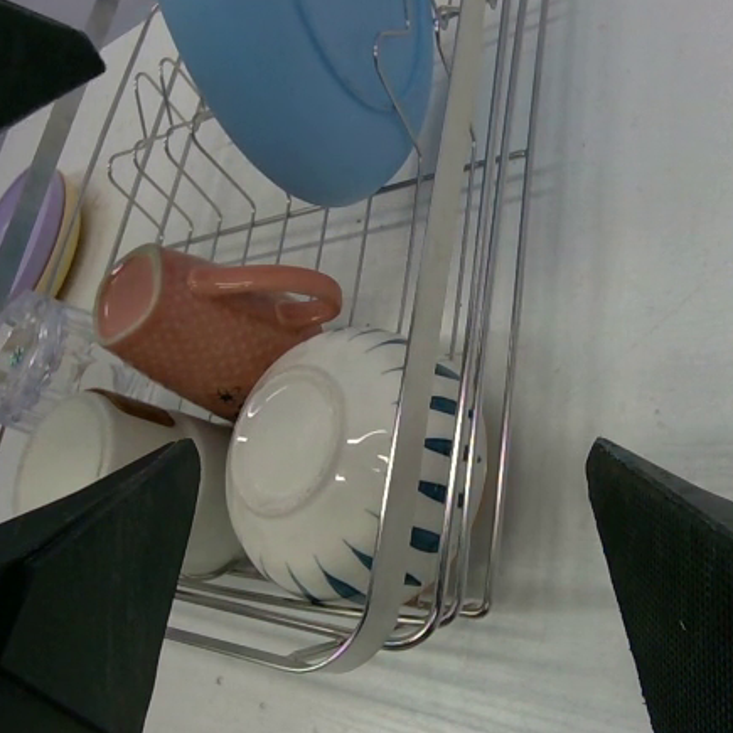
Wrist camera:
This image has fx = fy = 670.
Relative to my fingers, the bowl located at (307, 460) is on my left.
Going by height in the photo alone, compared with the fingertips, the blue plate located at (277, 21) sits higher.
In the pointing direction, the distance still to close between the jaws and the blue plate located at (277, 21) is 15 cm.
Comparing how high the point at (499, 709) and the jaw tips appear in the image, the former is lower.
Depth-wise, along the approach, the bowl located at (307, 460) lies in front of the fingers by 3 cm.
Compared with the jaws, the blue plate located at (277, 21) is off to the left.
